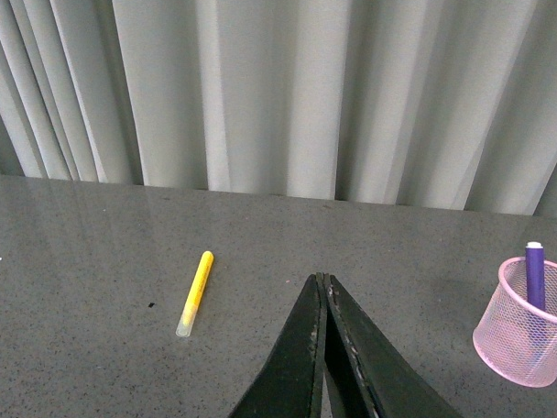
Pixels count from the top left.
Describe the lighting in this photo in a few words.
Soft, fairly even lighting
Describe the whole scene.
A dark, pointed gripper reaches in from the bottom over a speckled grey surface. A yellow stick with a pale end, resembling a marker, lies to the left, and a pink mesh cup on the right holds a purple stick with a white end. Pale grey curtains hang across the background.
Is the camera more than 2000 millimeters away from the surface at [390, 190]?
no
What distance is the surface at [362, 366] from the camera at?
approximately 65 millimeters
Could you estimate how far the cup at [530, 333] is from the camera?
approximately 324 millimeters
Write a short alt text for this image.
A dark gripper points across a grey surface toward a yellow marker-like stick and a pink mesh cup holding a purple one.
